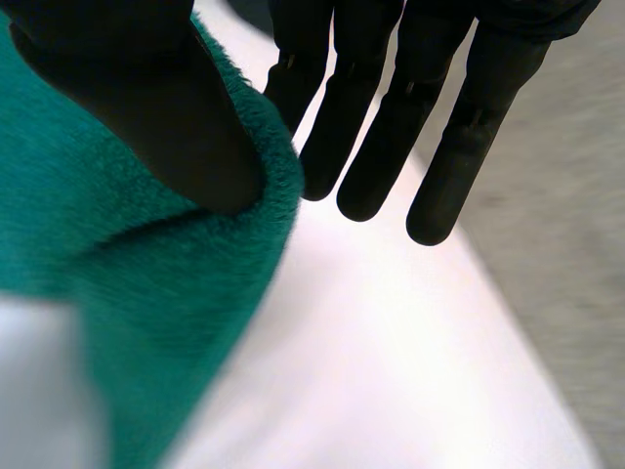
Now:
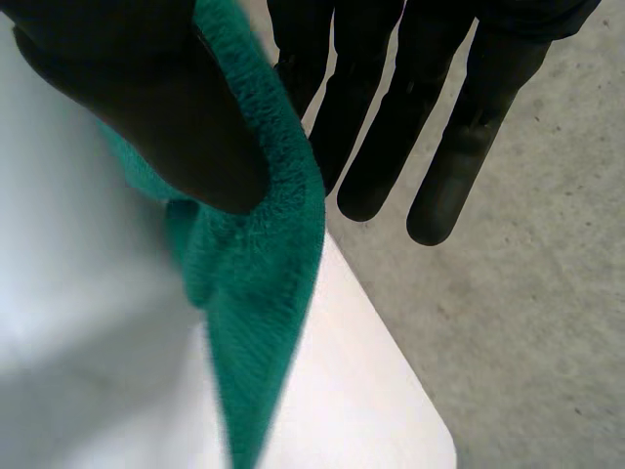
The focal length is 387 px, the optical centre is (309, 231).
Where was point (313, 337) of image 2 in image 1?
[440, 330]
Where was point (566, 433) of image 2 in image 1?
out of view
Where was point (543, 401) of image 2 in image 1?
out of view
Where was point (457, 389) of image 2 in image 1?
[606, 403]
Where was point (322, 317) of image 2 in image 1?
[447, 307]
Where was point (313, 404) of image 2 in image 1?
[444, 407]
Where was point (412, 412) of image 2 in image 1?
[549, 424]
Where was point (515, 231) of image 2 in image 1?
out of view
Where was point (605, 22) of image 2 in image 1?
out of view
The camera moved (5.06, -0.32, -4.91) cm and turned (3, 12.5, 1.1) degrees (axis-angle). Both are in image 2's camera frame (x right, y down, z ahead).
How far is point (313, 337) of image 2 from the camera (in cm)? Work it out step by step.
In image 1: (440, 330)
Lens distortion: small
Corrected for the turn = (440, 330) rotated by (-3, -12.5, -1.1) degrees = (354, 345)
Disparity in x = 354 - 313 = 41 px
Pixels from centre = 354 - 309 = 45 px
Depth = (focal length * move right - pixels from centre * move ahead) / disparity = (387 * 5.06 - 45 * (-4.91)) / 41 = (1958.22 - (-220.95)) / 41 = 2179.17 / 41 = 53.2 cm
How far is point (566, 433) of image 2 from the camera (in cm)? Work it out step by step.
In image 1: out of view, so can't triangulate
Depth ~ 62.2 cm
